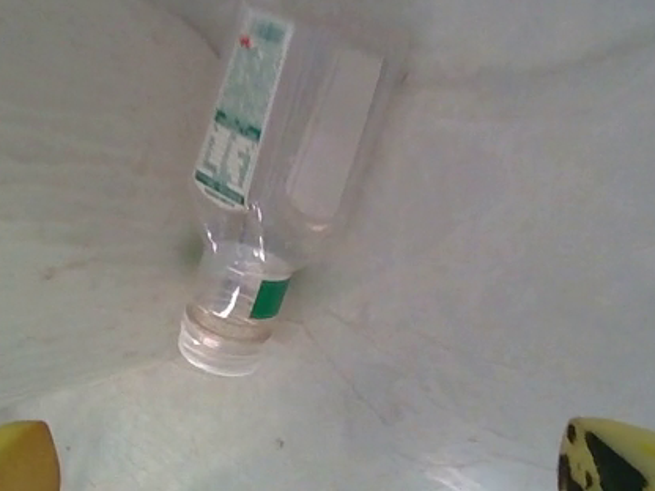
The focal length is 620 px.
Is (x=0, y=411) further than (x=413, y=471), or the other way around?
(x=0, y=411)

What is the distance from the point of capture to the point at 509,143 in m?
0.232

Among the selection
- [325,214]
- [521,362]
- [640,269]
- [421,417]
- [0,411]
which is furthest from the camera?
[0,411]

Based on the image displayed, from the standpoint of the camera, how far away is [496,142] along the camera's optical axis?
0.235 m

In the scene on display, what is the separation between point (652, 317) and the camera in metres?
0.205

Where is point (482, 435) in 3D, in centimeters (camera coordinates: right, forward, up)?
(5.8, 24.0, -7.2)

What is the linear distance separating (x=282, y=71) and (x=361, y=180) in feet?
0.228

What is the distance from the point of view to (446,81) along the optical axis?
24.7 centimetres

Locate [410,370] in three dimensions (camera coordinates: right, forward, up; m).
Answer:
(0.034, 0.258, -0.051)

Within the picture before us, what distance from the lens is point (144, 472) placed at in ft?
1.199

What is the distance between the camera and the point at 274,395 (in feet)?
0.992

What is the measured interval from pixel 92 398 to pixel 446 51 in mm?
308

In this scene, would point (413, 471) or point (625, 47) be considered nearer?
point (625, 47)

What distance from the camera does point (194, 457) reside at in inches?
13.31

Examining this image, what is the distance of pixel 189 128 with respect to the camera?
0.275 metres

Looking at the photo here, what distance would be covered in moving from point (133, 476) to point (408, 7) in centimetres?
30.5

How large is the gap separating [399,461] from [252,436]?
8.4cm

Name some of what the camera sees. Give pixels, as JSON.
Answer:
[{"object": "clear bottle", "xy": [273, 186]}]
